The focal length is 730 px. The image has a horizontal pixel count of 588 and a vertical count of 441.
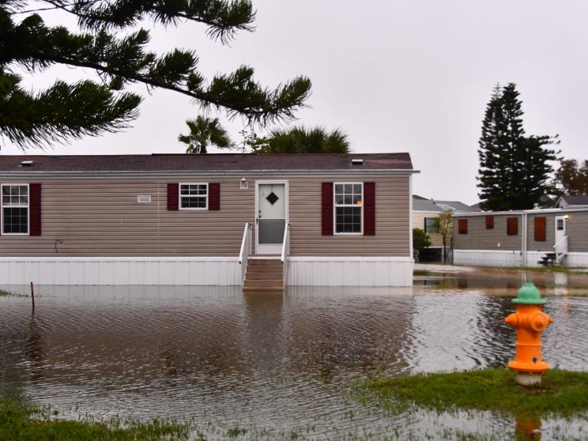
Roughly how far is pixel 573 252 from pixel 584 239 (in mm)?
940

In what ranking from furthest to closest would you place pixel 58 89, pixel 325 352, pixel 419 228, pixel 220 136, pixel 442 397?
pixel 419 228 → pixel 220 136 → pixel 325 352 → pixel 442 397 → pixel 58 89

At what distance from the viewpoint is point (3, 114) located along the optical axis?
5.41 m

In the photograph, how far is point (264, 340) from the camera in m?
10.8

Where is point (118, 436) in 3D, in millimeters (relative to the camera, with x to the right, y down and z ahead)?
(-1366, 1687, 5726)

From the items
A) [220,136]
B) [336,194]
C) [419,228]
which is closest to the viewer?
[336,194]

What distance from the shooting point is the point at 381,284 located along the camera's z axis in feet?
68.3

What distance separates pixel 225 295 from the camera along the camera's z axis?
58.2ft

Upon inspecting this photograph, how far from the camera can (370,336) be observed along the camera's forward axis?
1121 cm

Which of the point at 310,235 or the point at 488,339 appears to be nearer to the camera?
the point at 488,339

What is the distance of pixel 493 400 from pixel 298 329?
18.2ft

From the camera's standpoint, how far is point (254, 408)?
6.81 meters

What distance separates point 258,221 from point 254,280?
8.91 feet

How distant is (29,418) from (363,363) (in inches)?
163

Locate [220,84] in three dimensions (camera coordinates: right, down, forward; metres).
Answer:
(-1.10, -2.04, 10.91)

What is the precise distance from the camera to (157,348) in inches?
404

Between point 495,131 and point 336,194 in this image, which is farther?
point 495,131

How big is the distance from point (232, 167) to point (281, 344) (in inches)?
463

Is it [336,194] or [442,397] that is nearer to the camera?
[442,397]

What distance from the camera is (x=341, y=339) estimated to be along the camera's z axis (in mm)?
10908

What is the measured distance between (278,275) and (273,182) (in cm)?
322

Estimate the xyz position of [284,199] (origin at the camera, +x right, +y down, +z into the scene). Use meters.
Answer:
(-0.26, -0.61, 21.25)

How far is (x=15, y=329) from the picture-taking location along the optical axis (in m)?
12.0
